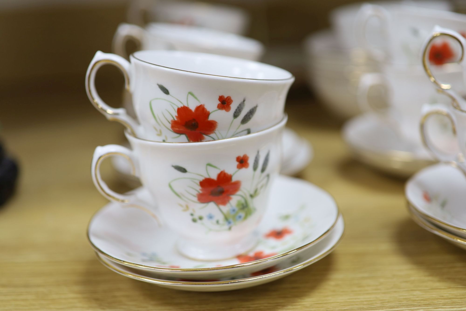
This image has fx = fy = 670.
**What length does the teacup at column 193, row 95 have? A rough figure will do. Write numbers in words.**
eleven centimetres

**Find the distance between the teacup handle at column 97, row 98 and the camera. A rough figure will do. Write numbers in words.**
thirty-eight centimetres

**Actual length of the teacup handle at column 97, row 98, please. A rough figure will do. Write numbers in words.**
five centimetres

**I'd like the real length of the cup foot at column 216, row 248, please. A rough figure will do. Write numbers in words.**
four centimetres

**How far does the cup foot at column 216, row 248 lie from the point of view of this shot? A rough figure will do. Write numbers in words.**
thirty-nine centimetres

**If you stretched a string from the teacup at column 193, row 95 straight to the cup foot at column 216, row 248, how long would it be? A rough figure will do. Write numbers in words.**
nine centimetres

